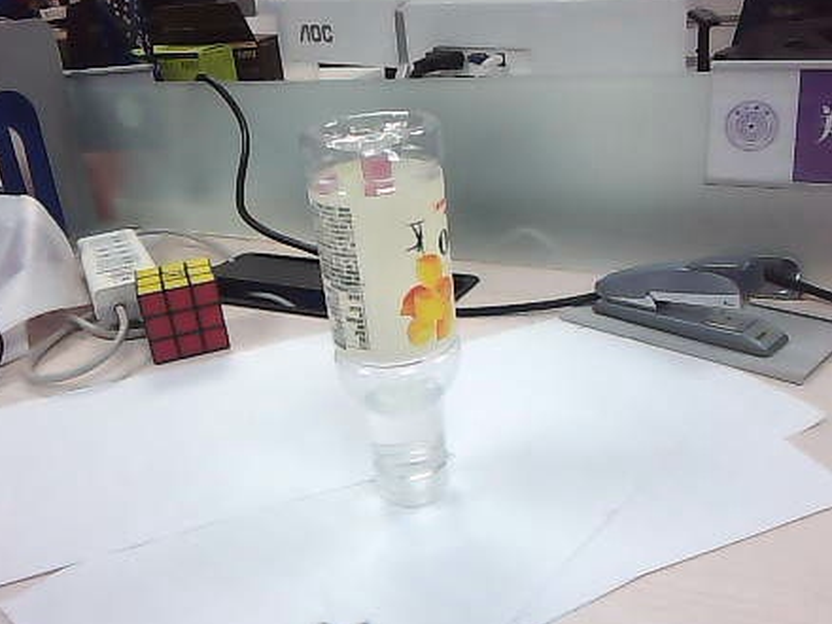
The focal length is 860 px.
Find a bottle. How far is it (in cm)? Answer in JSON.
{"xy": [388, 295], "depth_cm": 39.4}
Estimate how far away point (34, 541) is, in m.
0.46
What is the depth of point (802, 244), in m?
0.64
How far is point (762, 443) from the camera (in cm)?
47.8
